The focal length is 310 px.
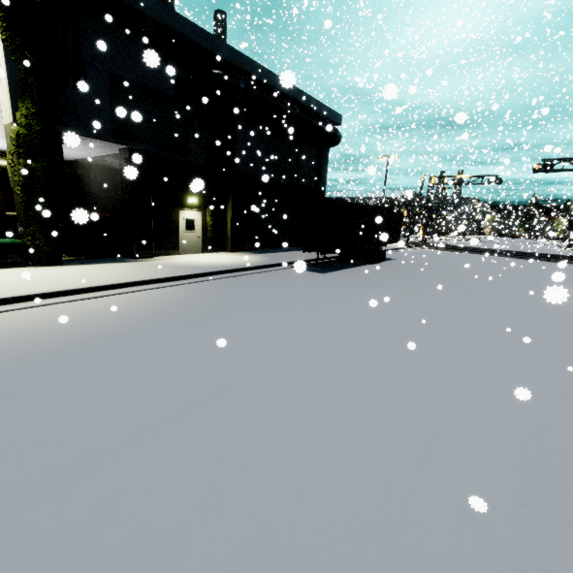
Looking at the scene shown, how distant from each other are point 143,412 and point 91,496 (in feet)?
4.18

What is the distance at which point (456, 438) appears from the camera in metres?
3.95

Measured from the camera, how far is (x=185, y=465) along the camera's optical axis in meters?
3.22

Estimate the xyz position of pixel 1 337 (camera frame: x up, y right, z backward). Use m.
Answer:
(-1.02, -5.62, -5.98)

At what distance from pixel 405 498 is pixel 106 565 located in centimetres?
264

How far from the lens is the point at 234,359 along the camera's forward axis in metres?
5.73

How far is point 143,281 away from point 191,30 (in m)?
12.0

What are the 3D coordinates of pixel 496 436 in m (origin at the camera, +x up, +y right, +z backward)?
(-1.97, 2.74, -4.05)

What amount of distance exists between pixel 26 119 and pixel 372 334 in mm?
13335

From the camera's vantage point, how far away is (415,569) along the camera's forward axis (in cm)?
239

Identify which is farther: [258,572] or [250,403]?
[250,403]

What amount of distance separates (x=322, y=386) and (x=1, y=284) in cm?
976

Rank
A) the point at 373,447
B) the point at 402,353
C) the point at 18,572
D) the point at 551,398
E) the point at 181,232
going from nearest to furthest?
1. the point at 18,572
2. the point at 373,447
3. the point at 551,398
4. the point at 402,353
5. the point at 181,232

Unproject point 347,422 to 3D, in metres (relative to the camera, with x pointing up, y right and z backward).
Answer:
(-1.82, 0.81, -4.12)

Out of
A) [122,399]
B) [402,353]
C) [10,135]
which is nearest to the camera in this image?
[122,399]

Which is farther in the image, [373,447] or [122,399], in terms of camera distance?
[122,399]

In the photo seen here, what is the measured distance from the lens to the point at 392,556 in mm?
2484

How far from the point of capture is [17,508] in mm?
2636

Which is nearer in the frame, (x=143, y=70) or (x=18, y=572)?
(x=18, y=572)

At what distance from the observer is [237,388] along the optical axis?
4742 mm

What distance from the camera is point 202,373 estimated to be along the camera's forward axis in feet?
16.8

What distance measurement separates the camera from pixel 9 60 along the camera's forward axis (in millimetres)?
10116

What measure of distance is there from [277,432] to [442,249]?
36.7 metres
